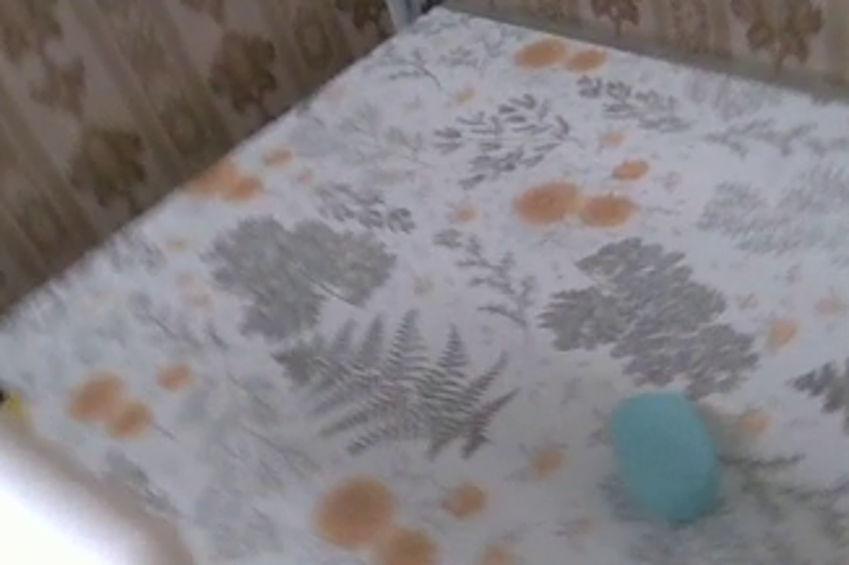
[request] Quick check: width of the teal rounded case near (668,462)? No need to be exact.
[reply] 0.04 m.
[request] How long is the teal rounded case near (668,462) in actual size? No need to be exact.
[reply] 0.06 m.
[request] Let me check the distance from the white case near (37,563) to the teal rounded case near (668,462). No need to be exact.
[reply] 0.33 m.
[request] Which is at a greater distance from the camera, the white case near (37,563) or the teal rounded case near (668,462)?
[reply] The teal rounded case.
